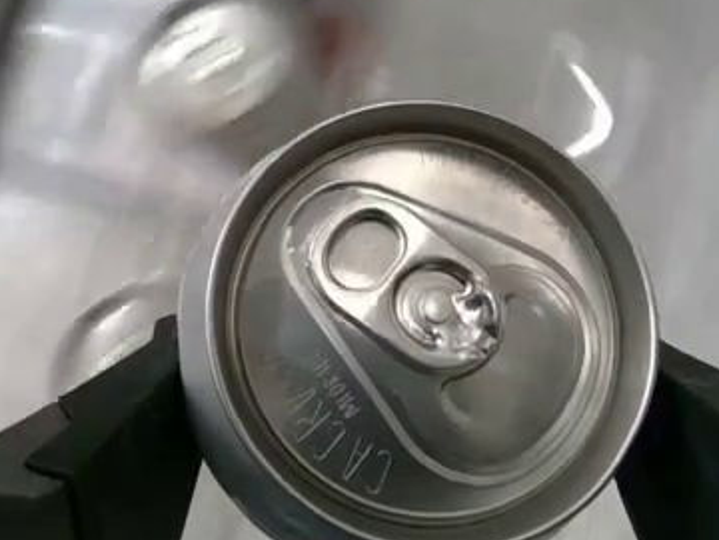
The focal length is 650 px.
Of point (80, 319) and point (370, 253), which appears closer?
point (370, 253)

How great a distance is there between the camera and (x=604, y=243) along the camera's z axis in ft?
0.31

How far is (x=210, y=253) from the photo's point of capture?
0.292 ft

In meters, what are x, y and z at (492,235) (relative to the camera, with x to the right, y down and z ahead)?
(0.019, -0.005, 0.095)

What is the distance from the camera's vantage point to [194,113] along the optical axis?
0.36 m

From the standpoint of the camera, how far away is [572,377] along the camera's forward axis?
0.292 ft

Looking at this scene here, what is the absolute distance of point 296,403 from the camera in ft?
0.28

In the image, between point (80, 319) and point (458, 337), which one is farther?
point (80, 319)

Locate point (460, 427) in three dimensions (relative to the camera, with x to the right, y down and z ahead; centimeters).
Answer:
(1.3, 2.1, 8.6)

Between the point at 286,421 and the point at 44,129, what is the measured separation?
362mm

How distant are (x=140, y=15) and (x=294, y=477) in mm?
365

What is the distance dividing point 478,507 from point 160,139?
1.086 feet

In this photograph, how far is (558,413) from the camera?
0.09 metres

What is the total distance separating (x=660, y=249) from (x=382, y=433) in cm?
28.2

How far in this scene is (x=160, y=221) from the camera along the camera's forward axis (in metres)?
0.37

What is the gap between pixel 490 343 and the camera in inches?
3.46

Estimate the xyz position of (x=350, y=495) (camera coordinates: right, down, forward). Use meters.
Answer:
(-0.001, 0.028, 0.083)

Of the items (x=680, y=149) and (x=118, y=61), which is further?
(x=118, y=61)

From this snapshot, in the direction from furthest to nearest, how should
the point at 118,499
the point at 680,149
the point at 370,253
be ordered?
the point at 680,149 > the point at 370,253 > the point at 118,499

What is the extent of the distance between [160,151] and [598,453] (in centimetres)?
33.2

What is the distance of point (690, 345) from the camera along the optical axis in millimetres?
318

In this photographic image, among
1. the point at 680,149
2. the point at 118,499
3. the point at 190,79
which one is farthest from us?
the point at 190,79
